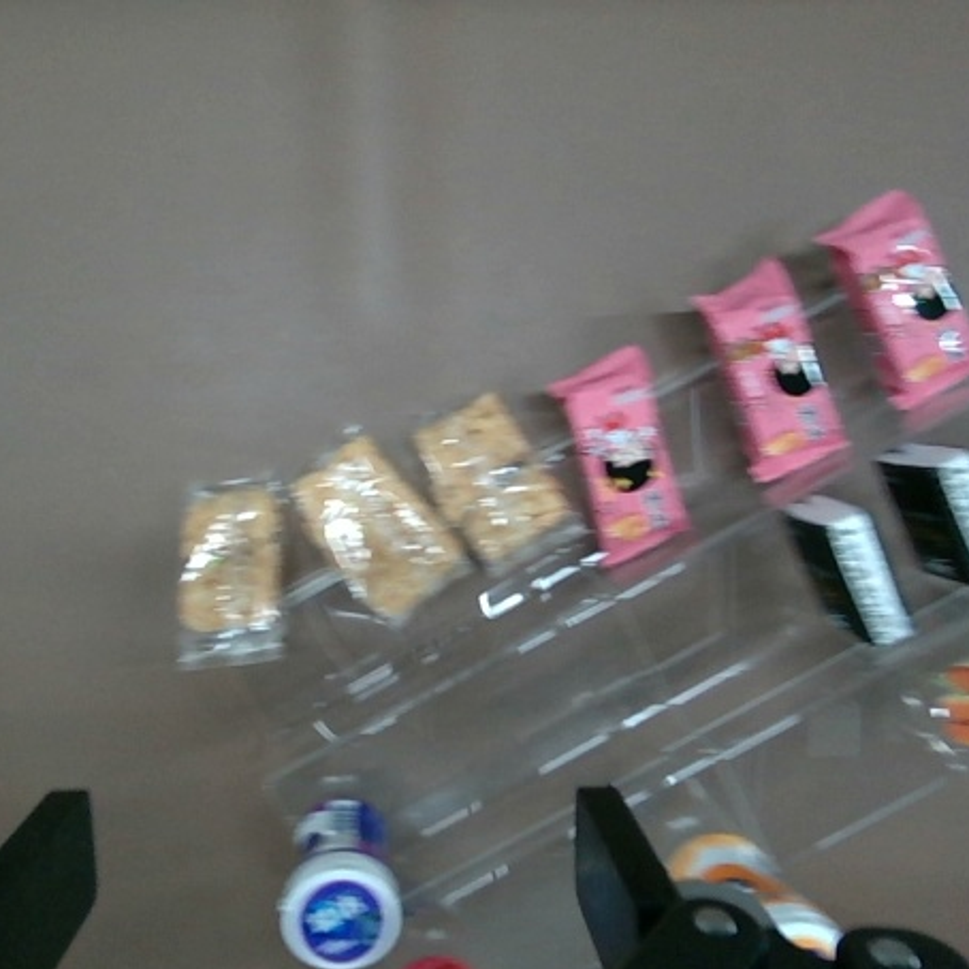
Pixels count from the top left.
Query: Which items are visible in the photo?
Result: The photo shows pink packets, clear-wrapped tan snacks, black-and-white boxes, a small bottle with a round cap, an orange-and-white container, a clear tiered stand and dark gripper fingers.
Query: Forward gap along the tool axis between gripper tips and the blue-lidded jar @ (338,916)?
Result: 22.7 cm
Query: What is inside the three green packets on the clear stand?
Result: The three matching packets are pink, not green; their contents are not visible.
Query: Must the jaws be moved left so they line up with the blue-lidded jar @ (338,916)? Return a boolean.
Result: true
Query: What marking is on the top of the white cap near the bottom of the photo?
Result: The top of the cap bears a round blue label with lighter markings.
